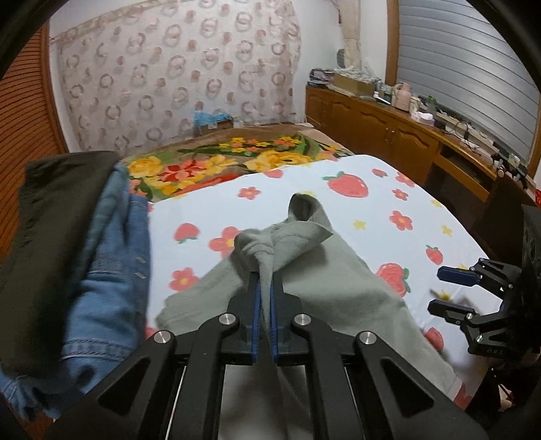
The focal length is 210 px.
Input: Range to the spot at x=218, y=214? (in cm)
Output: Close to 28.9 cm.
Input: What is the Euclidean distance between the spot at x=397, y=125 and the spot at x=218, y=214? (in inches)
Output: roughly 55.7 in
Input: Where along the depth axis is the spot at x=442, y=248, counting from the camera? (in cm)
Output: The spot at x=442, y=248 sits about 24.3 cm away.
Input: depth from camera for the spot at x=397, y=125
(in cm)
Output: About 113.8 cm from the camera.
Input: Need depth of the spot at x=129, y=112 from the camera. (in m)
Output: 1.359 m, roughly.
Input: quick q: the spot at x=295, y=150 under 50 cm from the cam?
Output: No.
